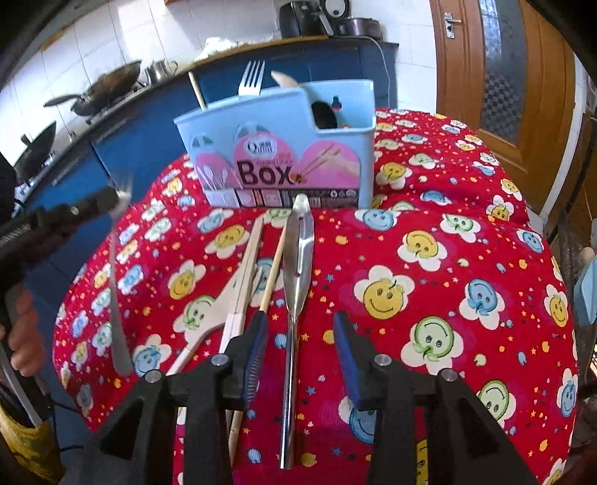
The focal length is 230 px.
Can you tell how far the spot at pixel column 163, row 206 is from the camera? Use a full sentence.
The depth at the spot at pixel column 163, row 206 is 10.9 inches.
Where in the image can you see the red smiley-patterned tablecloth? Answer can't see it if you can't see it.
column 448, row 261
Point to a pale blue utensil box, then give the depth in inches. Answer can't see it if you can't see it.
column 284, row 149, 6.7 inches
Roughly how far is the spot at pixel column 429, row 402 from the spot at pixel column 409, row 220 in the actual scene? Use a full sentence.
From the spot at pixel column 429, row 402 to the spot at pixel column 409, row 220 it is 5.7 inches.
